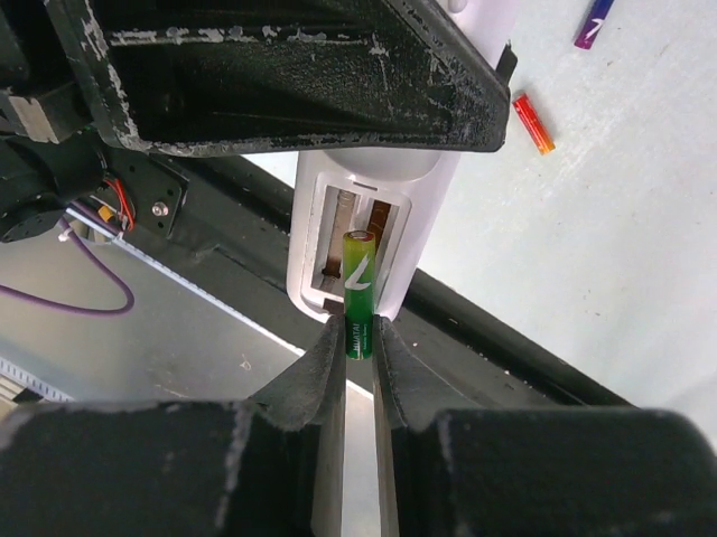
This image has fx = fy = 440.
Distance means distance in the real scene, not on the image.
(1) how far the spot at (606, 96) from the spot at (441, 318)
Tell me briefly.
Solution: The distance is about 219 millimetres.
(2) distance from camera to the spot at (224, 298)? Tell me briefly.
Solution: It's about 460 millimetres away.
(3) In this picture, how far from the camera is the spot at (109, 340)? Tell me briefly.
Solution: It's roughly 555 millimetres from the lens.
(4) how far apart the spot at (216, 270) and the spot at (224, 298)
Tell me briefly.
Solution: Close to 34 millimetres.
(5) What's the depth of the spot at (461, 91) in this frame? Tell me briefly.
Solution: About 88 millimetres from the camera.
